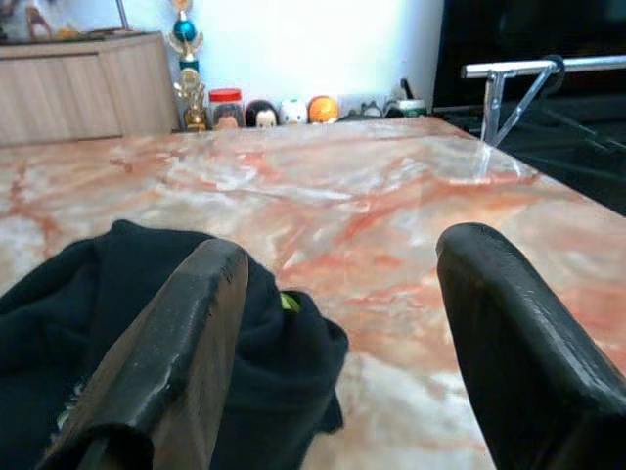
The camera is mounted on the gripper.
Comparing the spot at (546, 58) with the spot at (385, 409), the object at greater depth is the spot at (546, 58).
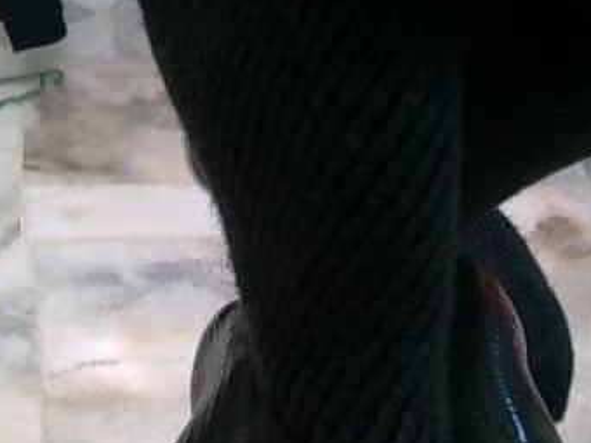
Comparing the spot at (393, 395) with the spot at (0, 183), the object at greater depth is the spot at (0, 183).
